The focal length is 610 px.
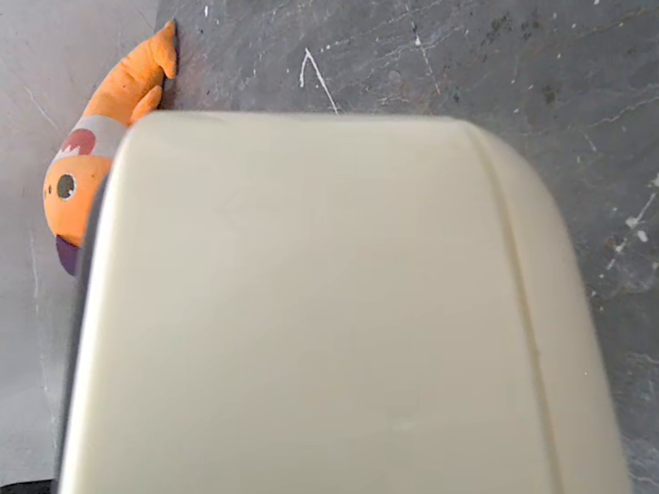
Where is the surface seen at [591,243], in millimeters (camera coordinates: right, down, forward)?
(103, -2, 231)

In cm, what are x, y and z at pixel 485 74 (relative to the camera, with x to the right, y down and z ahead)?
(7.5, -7.7, 28.1)

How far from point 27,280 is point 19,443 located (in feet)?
0.606

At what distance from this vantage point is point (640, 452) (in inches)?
8.37

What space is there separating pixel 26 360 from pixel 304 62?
53.1cm

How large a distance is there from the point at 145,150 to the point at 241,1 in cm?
46.9

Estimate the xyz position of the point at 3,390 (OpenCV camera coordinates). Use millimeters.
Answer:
(-370, 149, 752)

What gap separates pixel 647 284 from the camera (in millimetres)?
213

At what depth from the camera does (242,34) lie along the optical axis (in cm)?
50.7

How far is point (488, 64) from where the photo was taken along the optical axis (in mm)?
279

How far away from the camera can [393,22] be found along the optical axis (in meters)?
0.341

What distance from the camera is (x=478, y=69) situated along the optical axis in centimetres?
28.5

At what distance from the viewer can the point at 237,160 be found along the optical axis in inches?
3.21

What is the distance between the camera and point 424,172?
0.080 metres

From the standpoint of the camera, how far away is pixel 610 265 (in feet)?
0.737
